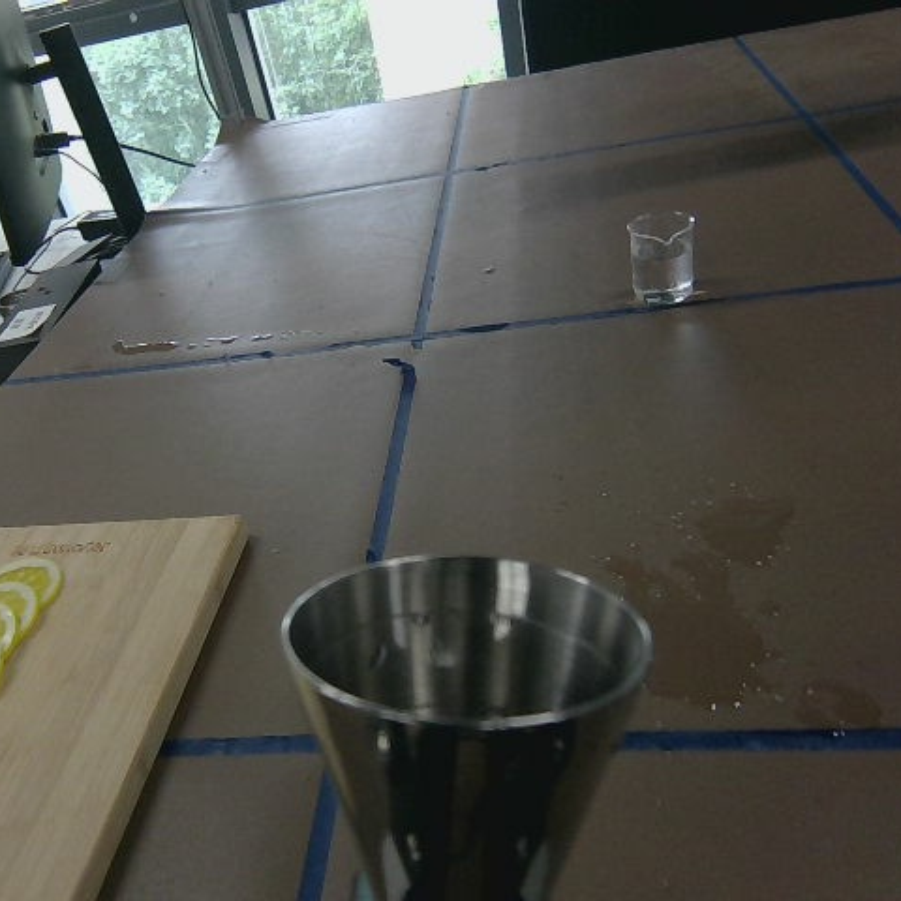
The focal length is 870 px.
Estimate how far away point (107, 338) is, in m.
0.86
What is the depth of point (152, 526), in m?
0.56
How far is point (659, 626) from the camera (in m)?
0.43
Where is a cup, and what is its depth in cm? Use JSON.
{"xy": [661, 276], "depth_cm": 68.7}
